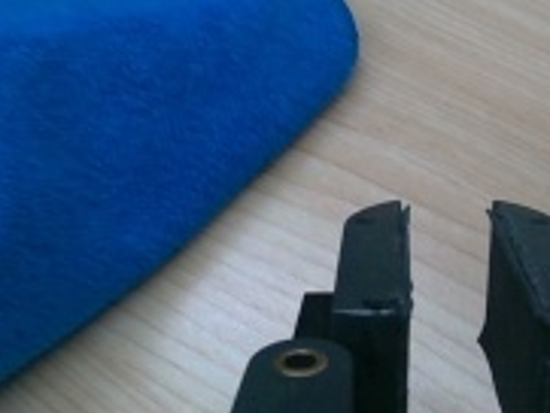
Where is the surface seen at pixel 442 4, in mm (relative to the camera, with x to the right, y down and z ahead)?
(56, -67, 215)

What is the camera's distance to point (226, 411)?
0.147m

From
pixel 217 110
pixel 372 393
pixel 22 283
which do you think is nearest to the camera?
pixel 372 393

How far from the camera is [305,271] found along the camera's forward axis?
0.164 meters

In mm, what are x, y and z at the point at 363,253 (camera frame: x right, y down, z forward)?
(12, 6, 88)

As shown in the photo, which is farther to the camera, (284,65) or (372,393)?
(284,65)

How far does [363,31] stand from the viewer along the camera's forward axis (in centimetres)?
21.2

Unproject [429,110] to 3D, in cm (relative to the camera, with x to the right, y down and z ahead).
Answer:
(4.5, -2.8, 18.8)

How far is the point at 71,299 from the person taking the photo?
151mm

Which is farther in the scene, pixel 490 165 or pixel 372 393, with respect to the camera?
pixel 490 165

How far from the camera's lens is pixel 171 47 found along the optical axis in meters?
0.166

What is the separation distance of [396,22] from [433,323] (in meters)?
0.107

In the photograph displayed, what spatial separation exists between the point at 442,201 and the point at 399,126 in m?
0.029

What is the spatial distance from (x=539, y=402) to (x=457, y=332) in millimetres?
78

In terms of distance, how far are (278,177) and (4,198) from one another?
69 mm

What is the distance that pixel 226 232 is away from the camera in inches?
6.88

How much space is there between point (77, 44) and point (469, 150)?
101 millimetres

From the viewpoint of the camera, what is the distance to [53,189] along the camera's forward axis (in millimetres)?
145

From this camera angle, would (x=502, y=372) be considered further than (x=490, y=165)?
No

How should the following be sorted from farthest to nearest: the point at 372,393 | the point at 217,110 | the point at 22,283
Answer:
the point at 217,110 → the point at 22,283 → the point at 372,393

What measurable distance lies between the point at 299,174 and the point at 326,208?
1.4 centimetres

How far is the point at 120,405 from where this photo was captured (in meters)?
0.153

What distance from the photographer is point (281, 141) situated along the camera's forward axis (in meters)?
0.181
